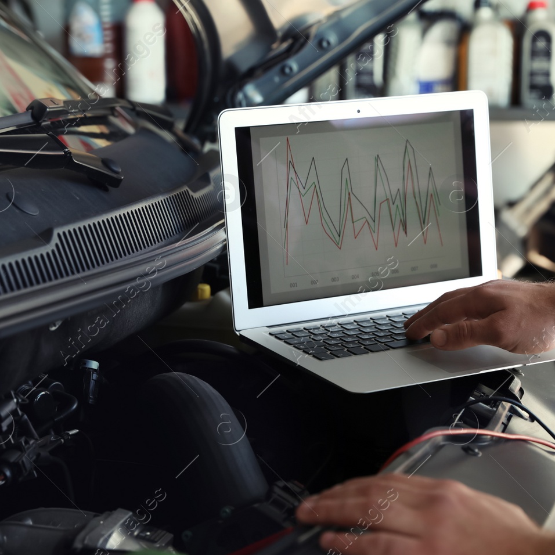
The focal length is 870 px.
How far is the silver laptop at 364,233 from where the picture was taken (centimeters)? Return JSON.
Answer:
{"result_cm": 102.4}
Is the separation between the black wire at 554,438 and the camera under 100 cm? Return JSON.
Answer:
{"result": true}
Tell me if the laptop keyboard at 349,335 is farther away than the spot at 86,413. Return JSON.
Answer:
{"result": true}
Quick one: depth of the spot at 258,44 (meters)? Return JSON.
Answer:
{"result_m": 1.285}
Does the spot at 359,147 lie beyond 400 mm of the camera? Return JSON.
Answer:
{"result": true}
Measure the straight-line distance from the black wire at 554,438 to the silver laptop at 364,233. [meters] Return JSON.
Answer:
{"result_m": 0.362}
